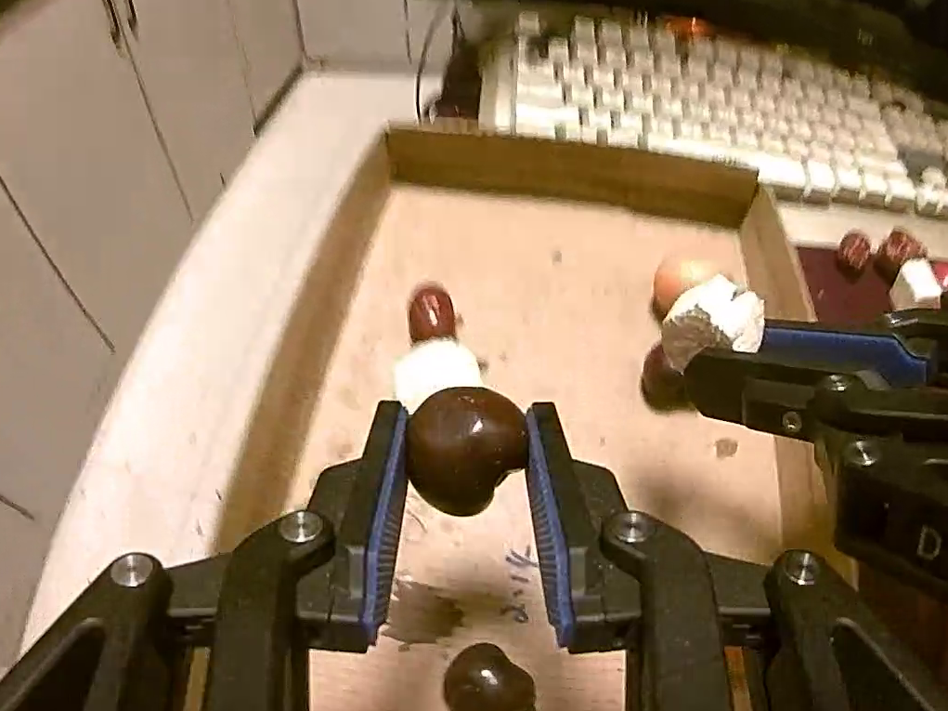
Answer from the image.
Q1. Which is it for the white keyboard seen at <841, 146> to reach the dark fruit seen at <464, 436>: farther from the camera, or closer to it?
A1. closer

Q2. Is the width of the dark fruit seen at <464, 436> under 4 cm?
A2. Yep.

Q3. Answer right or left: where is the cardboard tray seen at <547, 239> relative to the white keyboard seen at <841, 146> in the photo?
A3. left

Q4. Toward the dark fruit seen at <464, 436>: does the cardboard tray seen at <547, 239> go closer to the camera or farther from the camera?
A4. closer

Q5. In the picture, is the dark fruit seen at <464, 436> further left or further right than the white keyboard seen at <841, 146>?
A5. left

